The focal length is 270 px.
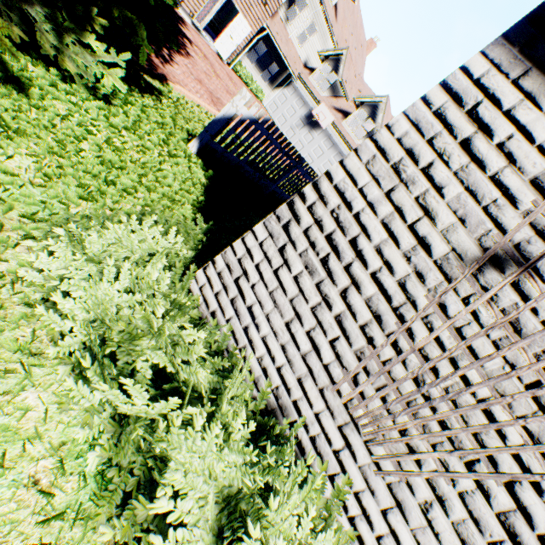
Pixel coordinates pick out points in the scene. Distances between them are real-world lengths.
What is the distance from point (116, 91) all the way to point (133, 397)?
4878 millimetres

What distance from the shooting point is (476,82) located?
1554mm

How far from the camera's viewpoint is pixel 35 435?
1.58 meters

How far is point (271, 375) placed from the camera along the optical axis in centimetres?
206

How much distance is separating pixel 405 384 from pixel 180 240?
7.50ft

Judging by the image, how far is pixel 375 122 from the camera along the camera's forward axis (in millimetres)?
18844

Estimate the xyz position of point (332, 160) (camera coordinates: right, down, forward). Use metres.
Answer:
(4.39, -8.19, 19.92)

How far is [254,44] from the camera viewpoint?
1859 cm

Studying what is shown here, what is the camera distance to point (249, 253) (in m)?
2.19

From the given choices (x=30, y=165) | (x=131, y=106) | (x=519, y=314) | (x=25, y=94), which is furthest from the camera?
(x=131, y=106)

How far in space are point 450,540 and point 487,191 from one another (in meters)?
1.95

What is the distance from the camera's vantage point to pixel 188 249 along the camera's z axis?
9.00 ft

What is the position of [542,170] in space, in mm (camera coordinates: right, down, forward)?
(1396, -527, 1411)

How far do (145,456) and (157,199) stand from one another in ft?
9.42

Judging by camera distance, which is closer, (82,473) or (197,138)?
(82,473)

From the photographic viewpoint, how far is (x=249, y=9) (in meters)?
15.6

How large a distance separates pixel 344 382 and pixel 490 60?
207cm

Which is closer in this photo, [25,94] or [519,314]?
[519,314]

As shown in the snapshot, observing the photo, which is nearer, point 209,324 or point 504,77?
point 504,77

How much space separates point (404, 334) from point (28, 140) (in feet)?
13.5

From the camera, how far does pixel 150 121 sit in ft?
14.7

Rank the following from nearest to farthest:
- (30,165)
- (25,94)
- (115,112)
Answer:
(30,165) → (25,94) → (115,112)

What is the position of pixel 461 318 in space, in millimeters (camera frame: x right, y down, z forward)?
(1066, 262, 1540)
